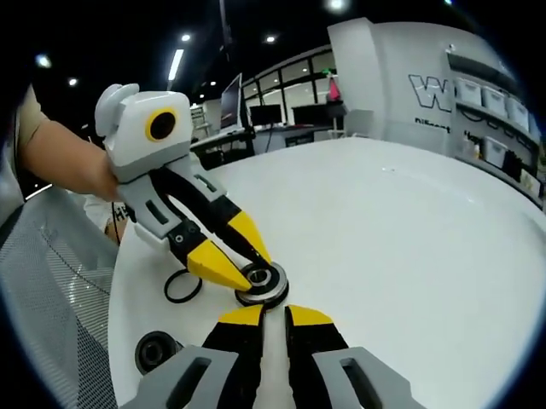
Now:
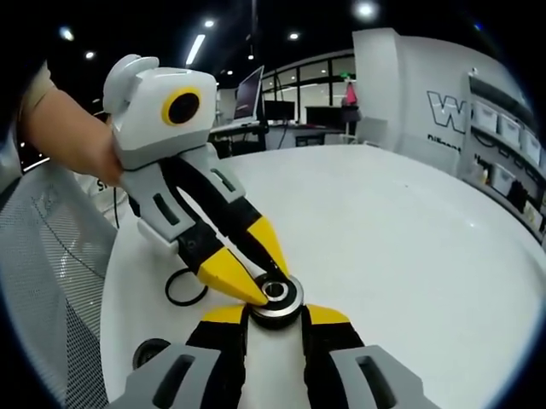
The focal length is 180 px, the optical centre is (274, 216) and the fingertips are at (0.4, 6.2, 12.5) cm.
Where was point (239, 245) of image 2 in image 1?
[224, 239]
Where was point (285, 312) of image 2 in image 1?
[269, 295]
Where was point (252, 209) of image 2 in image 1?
[232, 205]
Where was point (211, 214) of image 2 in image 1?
[197, 213]
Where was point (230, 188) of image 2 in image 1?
[212, 189]
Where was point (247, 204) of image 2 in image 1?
[228, 202]
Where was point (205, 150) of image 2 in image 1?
[187, 159]
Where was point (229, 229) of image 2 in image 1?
[213, 225]
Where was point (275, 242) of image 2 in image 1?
[255, 233]
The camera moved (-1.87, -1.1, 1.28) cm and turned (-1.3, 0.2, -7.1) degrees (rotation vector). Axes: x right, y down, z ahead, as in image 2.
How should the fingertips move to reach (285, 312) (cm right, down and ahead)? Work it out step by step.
In image 1: (269, 295)
Lens distortion: too large to triangulate
Depth: about 10.8 cm
Right of the camera: about 0.7 cm
Down from the camera: about 6.4 cm
Offset = (right, down, depth) - fingertips = (0.7, 6.4, 10.8) - (0.4, 6.2, 12.5) = (0.3, 0.2, -1.7) cm
Between the fingers? yes
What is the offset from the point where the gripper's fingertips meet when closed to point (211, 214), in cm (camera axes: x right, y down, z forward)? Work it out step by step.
In image 1: (197, 213)
Lens distortion: too large to triangulate
Depth: about 13.6 cm
Right of the camera: about -5.0 cm
Down from the camera: about -0.2 cm
Offset = (right, down, depth) - fingertips = (-5.0, -0.2, 13.6) - (0.4, 6.2, 12.5) = (-5.4, -6.4, 1.1) cm
Between the fingers? no
